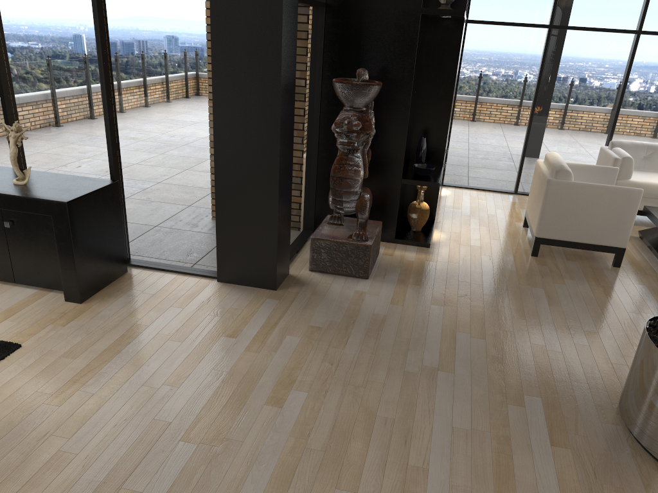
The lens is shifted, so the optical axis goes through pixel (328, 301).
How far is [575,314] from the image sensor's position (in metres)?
4.35

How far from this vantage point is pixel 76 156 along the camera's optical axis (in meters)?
4.41

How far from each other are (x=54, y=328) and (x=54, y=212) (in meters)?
0.76

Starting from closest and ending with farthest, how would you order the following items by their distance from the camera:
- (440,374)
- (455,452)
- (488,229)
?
(455,452) < (440,374) < (488,229)

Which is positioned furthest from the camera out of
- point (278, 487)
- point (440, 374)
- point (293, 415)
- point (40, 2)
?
point (40, 2)

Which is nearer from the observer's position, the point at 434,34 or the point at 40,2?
the point at 40,2

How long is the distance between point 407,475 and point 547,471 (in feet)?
2.28

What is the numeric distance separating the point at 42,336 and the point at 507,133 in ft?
20.0

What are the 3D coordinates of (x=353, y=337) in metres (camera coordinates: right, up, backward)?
(0.17, -0.25, -3.80)

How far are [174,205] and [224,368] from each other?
5.38 feet

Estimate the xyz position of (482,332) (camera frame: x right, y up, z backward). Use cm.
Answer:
(108, -23, -398)

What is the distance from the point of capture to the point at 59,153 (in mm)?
4430

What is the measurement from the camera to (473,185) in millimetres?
7725

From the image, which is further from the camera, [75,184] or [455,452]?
[75,184]

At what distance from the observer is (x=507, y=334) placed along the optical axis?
3977mm

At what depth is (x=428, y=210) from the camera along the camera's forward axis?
5.68 meters

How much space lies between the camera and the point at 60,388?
3101 mm

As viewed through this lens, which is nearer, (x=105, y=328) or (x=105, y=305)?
(x=105, y=328)

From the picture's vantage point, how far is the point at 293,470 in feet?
8.65

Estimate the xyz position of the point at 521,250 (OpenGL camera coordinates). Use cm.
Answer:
(190, 50, -560)

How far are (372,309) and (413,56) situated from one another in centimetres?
226

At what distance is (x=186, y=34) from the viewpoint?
3.84 metres

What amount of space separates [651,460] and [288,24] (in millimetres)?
3334
